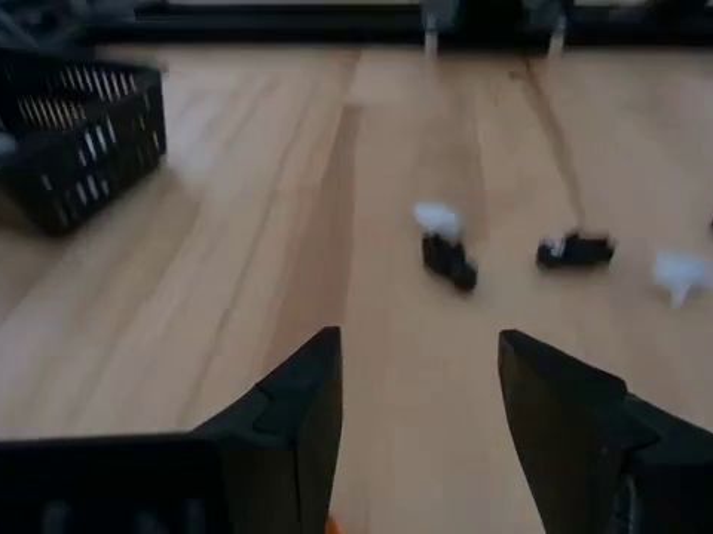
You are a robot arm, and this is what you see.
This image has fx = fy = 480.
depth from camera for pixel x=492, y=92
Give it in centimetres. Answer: 35.3 centimetres.
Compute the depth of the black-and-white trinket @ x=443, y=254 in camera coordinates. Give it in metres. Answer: 0.215 metres.
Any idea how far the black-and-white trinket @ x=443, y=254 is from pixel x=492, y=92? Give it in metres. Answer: 0.196 metres.
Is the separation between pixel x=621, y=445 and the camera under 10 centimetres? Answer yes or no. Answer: Yes.
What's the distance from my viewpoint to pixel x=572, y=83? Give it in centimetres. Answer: 35.8 centimetres.
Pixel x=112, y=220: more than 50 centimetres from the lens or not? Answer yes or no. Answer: No.
